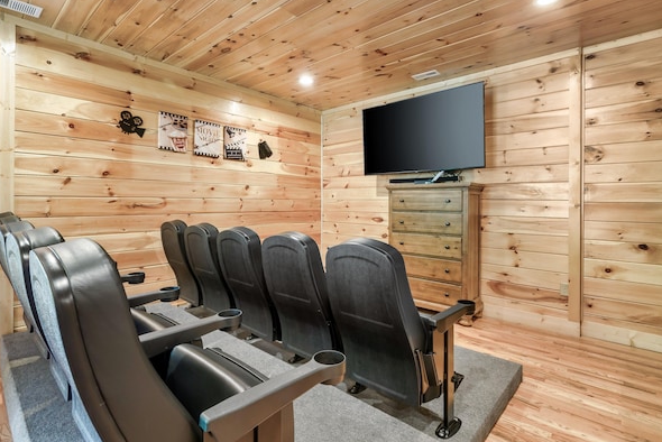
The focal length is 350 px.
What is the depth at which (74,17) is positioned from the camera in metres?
2.61

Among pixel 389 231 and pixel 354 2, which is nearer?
pixel 354 2

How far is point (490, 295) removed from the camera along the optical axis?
3548 millimetres

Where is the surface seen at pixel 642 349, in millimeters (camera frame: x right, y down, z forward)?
(2486, 1024, 2786)

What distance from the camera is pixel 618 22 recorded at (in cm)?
260

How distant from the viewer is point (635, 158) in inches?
110

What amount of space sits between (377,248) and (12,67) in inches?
124

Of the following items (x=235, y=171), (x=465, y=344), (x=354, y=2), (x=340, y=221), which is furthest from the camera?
(x=340, y=221)

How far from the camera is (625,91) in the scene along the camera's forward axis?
2832 millimetres

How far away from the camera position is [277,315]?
222 centimetres

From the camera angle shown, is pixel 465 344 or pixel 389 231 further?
pixel 389 231

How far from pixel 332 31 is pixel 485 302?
295 centimetres

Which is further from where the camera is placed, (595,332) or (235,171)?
(235,171)

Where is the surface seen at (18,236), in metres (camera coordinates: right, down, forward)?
(-0.83, 0.04, 0.93)

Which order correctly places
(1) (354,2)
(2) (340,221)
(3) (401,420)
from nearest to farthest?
(3) (401,420) < (1) (354,2) < (2) (340,221)

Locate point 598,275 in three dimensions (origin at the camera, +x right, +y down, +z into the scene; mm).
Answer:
(2296, 465, 2983)

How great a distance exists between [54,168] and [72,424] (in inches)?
86.4

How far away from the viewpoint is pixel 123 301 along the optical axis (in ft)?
1.96

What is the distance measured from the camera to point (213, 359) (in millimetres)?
851

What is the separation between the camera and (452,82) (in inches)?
150

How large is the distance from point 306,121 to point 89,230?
9.91ft

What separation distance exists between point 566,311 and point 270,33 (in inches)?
139

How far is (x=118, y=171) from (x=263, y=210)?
64.9 inches
